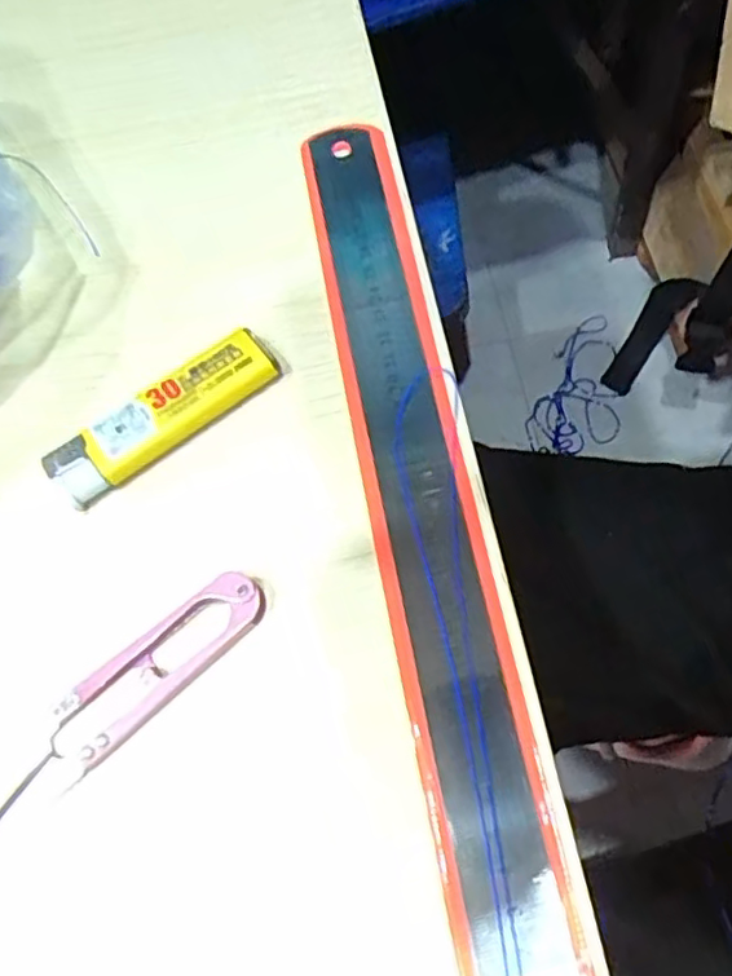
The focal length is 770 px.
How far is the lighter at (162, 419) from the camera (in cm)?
26.1
